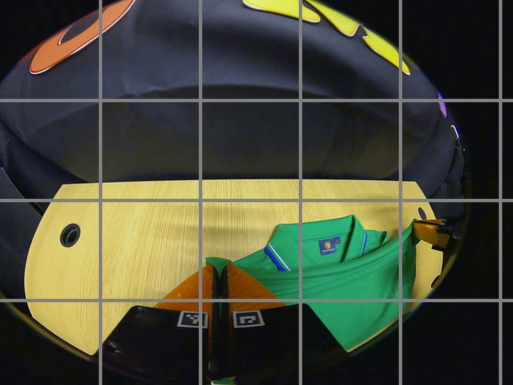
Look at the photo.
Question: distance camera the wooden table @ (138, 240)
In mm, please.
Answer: 185mm.

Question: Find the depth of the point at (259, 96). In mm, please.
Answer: It's 189mm away.

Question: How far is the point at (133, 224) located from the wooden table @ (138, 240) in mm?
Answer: That's roughly 35mm.

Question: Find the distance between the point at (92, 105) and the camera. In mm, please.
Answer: Looks like 126mm.

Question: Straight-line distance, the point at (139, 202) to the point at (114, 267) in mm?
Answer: I get 129mm.

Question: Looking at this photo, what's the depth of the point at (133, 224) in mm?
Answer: It's roughly 201mm from the lens.

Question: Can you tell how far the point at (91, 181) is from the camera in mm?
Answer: 232mm from the camera.

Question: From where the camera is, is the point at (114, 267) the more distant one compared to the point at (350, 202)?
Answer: No.

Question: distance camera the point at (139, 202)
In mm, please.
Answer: It's 231mm away.

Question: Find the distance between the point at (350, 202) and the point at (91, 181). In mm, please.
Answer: They're about 529mm apart.

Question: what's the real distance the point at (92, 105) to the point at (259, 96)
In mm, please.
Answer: approx 243mm

